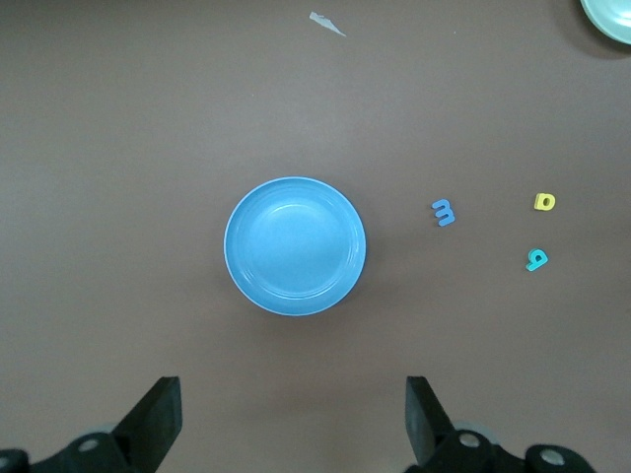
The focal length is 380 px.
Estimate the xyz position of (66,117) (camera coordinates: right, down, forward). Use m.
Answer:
(-0.349, -0.171, 0.525)

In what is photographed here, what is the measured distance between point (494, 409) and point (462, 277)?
22.4 centimetres

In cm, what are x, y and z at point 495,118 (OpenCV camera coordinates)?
(24.9, -17.2, 53.4)

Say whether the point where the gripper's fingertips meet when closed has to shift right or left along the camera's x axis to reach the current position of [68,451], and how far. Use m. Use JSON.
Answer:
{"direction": "left", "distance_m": 0.057}

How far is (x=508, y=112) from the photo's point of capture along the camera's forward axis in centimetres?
53.3

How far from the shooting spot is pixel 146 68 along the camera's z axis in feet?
1.694

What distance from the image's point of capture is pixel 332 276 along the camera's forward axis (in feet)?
1.820

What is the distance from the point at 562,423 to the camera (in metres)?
0.605

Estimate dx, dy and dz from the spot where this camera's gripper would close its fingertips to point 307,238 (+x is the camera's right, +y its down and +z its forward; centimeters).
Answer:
(-0.6, -6.5, 38.6)

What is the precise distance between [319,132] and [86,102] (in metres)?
0.325

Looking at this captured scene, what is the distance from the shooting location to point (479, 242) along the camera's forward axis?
1.837ft

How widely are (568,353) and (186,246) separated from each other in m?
0.604

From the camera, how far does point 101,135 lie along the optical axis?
52.9 cm

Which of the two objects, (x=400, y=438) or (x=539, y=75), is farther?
(x=400, y=438)

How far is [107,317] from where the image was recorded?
56.9cm

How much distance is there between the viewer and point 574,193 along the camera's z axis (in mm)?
551

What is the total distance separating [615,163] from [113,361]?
79.8cm

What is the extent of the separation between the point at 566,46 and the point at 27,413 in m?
0.959

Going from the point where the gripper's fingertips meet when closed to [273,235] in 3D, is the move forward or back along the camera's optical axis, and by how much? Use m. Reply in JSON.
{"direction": "forward", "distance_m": 0.384}

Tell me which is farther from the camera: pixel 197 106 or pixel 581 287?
pixel 581 287

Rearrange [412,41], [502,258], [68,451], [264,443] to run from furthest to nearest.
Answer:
[264,443], [502,258], [412,41], [68,451]

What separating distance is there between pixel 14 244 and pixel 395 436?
2.112ft

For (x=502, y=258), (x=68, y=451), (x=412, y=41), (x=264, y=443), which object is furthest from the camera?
(x=264, y=443)

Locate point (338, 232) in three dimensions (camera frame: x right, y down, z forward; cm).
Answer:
(2.9, -1.3, 54.7)

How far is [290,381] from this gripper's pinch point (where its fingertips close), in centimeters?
45.2

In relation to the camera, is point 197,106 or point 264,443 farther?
point 264,443

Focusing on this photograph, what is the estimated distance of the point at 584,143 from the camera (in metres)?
0.541
